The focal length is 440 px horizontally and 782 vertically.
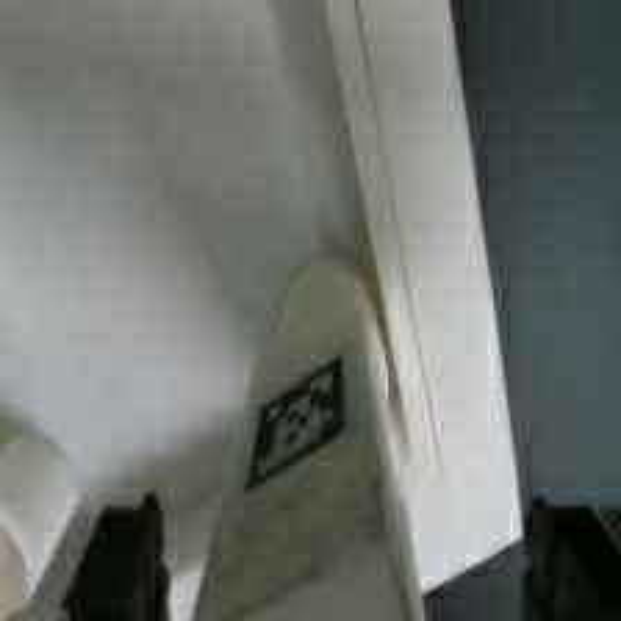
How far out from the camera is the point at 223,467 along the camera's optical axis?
156mm

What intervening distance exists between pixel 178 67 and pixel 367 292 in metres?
0.068

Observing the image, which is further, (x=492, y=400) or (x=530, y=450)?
(x=530, y=450)

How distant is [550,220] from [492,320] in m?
0.040

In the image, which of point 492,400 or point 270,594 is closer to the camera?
point 270,594

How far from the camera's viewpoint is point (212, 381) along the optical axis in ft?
0.494

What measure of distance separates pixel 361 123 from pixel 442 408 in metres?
0.051

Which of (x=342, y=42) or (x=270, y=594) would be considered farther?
(x=342, y=42)

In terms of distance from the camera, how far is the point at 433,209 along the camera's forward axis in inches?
4.48

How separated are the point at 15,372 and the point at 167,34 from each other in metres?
0.087

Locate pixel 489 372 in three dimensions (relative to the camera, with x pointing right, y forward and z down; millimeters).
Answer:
(48, 122, 11)

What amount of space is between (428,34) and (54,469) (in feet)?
0.477

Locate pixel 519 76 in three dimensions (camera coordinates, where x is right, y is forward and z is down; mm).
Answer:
(62, 134, -39)

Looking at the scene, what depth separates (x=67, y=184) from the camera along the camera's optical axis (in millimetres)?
140

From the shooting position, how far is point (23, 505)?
14.1 cm

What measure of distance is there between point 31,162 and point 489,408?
0.146 meters

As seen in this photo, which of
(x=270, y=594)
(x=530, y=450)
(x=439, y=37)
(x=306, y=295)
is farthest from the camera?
(x=530, y=450)

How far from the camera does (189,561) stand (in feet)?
0.454

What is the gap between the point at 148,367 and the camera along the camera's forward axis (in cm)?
15.1

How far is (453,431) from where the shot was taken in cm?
12.6

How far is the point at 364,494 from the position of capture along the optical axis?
65 millimetres

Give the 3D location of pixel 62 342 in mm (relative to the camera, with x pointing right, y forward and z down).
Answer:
(-86, 150, 7)

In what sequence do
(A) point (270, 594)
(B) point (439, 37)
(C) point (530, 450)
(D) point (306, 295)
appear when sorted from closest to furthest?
(A) point (270, 594) < (B) point (439, 37) < (D) point (306, 295) < (C) point (530, 450)
